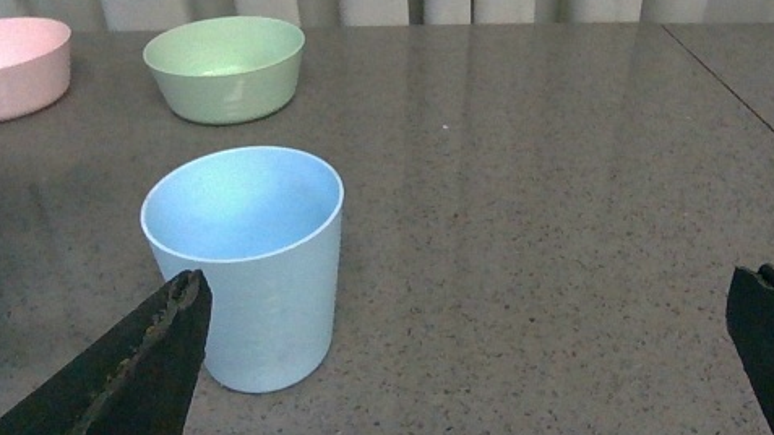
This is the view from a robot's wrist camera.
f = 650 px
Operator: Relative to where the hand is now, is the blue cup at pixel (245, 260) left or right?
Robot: My answer: left.
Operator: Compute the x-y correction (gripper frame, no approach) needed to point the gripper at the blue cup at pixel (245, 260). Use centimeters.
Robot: Go 6.0 cm left and 7.5 cm down.
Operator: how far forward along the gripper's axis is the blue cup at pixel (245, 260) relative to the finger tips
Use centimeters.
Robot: The blue cup at pixel (245, 260): 9.2 cm.
